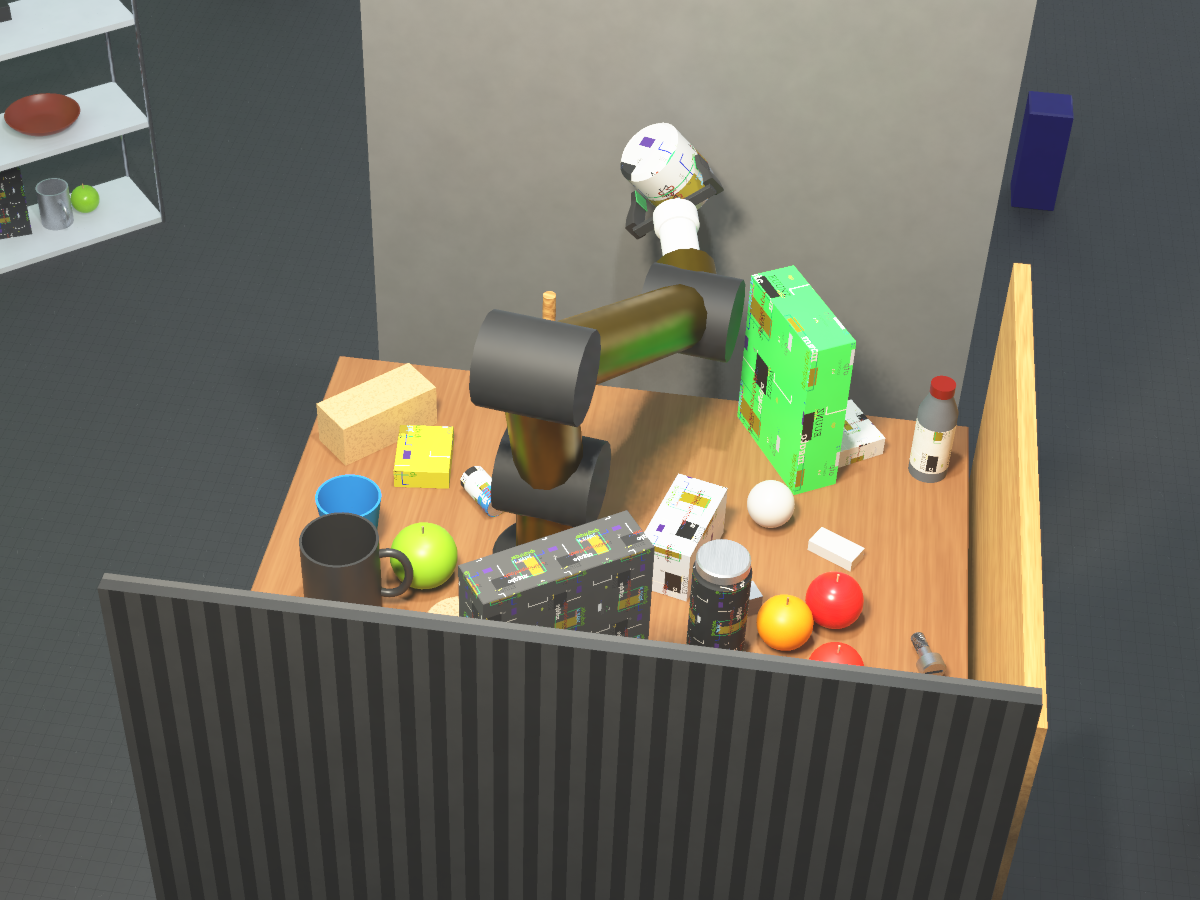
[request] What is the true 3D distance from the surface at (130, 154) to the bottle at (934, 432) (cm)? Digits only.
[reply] 259
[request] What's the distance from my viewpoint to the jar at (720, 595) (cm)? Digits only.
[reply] 216
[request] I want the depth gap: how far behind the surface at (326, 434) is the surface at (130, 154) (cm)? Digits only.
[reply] 200
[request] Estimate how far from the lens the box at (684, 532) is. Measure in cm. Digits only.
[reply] 230
